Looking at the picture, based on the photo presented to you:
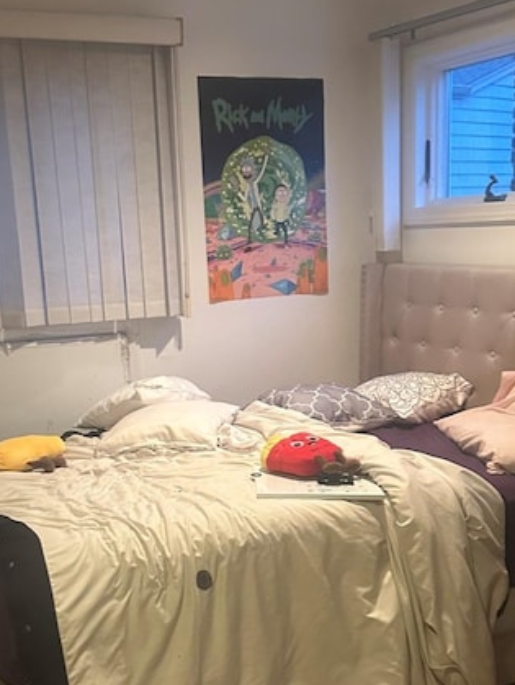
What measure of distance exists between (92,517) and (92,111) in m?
1.88

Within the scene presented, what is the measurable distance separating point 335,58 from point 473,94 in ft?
2.16

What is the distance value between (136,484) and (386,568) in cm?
80

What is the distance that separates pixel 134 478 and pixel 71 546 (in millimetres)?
592

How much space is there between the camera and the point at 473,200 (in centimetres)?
406

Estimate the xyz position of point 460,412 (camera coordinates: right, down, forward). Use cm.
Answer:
(76, 27, 356)

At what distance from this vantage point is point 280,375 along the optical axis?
4.38 m

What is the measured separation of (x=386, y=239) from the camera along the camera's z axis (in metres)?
4.40

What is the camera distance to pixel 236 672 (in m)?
2.43

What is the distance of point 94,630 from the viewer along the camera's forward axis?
7.51 feet

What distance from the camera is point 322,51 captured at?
4363 millimetres

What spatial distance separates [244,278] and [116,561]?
2082 mm

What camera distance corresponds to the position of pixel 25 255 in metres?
3.74

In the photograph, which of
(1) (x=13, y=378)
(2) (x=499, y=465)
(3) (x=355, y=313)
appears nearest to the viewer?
(2) (x=499, y=465)

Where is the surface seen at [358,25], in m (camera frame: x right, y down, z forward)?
(0.46, -1.43, 4.44)

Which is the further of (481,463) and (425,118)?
(425,118)

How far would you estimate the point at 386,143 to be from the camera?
4363mm

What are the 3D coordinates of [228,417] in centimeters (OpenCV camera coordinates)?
(-11, 28, 345)

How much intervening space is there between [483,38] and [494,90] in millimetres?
235

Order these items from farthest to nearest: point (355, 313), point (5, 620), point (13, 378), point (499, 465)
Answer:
point (355, 313)
point (13, 378)
point (499, 465)
point (5, 620)

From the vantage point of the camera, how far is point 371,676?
2.54 meters

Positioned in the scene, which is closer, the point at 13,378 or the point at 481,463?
the point at 481,463

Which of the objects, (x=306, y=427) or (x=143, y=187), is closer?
(x=306, y=427)
